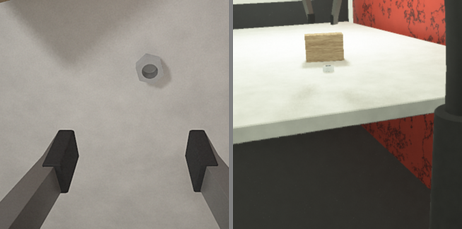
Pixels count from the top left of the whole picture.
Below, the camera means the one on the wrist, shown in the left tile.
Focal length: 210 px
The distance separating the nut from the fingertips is eleven centimetres.
